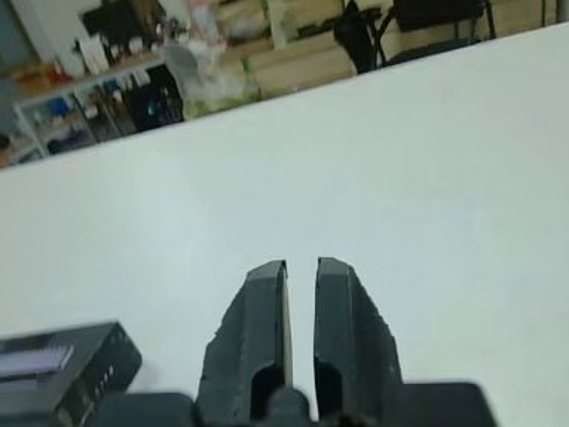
* **camera depth of the spot at pixel x=471, y=133:** 34.7 centimeters.
* **measured depth of the spot at pixel x=480, y=179:** 27.8 centimeters.
* **est. distance the spot at pixel x=173, y=5 to the spot at pixel x=471, y=133:** 448.6 centimeters.
* **the spot at pixel x=505, y=9 camera range:** 243.2 centimeters.
* **farthest of the spot at pixel x=391, y=231 and the spot at pixel x=173, y=5:** The spot at pixel x=173, y=5.
* **straight-line distance the spot at pixel x=427, y=183 to the spot at pixel x=391, y=231:** 6.1 centimeters.
* **real distance the spot at pixel x=115, y=70 to the spot at pixel x=480, y=179:** 361.1 centimeters.
* **the spot at pixel x=427, y=183-the spot at pixel x=115, y=70 closer to camera:** The spot at pixel x=427, y=183.
